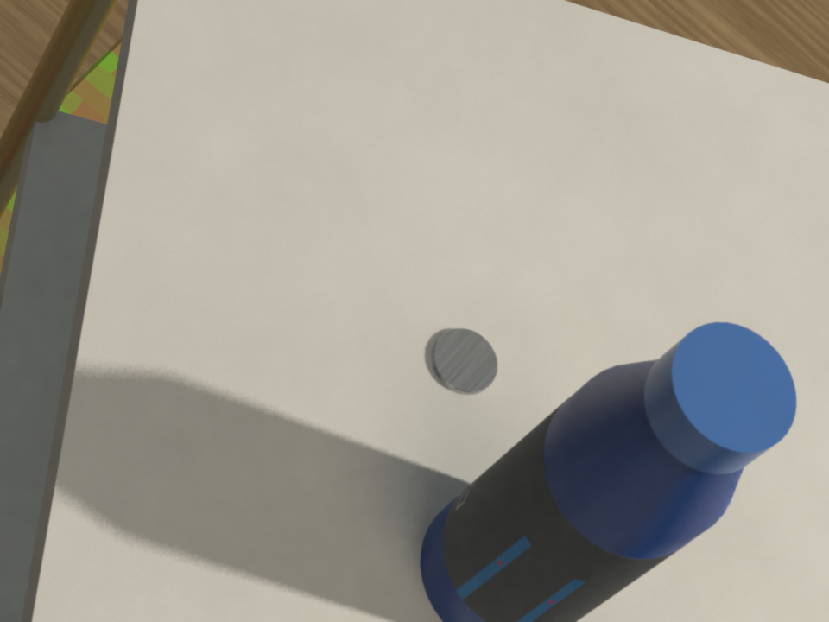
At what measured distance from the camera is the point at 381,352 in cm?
64.3

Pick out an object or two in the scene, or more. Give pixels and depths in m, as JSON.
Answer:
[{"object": "coin", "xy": [464, 361], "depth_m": 0.649}]

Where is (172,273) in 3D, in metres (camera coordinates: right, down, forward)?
(-0.062, -0.010, 0.629)

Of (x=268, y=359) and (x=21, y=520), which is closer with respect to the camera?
(x=268, y=359)

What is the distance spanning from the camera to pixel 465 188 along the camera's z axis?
67.4 centimetres

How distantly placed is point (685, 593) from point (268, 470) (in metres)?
0.12

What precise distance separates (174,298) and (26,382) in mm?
139

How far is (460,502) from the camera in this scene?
1.990 feet

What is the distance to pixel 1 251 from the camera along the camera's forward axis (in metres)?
1.08

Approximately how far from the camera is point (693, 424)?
51.6 cm

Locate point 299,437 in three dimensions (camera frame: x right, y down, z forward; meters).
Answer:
(-0.029, 0.032, 0.623)

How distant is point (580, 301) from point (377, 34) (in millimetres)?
93

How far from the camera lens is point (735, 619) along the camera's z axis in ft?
2.13

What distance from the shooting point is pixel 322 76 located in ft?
2.20

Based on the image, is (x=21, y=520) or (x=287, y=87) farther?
(x=21, y=520)

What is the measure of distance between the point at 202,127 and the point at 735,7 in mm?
1525

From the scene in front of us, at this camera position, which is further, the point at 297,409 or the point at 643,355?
the point at 643,355

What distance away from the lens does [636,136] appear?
0.70 m
